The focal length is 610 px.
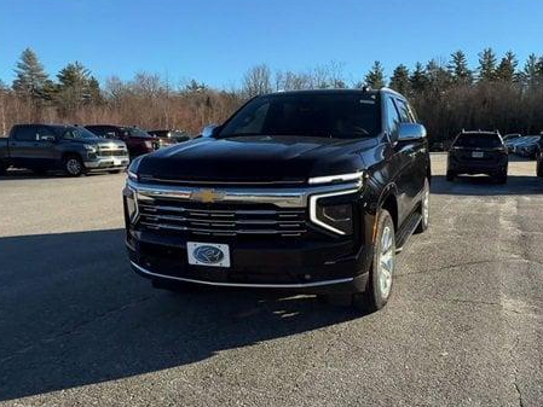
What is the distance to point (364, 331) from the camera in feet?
15.8

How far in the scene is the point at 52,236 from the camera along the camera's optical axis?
893cm

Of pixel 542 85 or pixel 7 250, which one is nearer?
pixel 7 250

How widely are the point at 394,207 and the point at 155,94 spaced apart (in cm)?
6757

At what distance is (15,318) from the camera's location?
202 inches

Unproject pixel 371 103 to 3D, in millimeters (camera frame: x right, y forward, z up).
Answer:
(1023, 6230, 1023)

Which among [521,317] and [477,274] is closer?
[521,317]

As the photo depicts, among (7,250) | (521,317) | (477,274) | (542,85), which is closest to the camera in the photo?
(521,317)

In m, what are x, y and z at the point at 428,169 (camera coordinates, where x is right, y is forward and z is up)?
(2.32, 9.02, 0.50)

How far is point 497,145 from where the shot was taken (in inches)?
734

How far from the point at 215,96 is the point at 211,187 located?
63.2 meters

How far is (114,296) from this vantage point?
5.73m

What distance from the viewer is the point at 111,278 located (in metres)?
6.37

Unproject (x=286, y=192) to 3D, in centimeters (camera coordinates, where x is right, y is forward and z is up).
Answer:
(10, 432, 8)

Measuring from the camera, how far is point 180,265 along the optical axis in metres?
4.60

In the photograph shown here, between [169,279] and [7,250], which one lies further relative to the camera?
[7,250]

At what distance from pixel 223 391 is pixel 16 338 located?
73.2 inches

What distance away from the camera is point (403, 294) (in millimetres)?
5820

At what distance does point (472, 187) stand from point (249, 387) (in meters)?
14.7

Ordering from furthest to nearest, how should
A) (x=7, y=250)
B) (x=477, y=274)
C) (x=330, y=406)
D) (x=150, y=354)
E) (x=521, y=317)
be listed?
(x=7, y=250)
(x=477, y=274)
(x=521, y=317)
(x=150, y=354)
(x=330, y=406)

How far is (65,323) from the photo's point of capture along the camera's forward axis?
5.00 metres

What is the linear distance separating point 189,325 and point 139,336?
43 centimetres

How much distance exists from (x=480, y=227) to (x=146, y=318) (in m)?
6.38
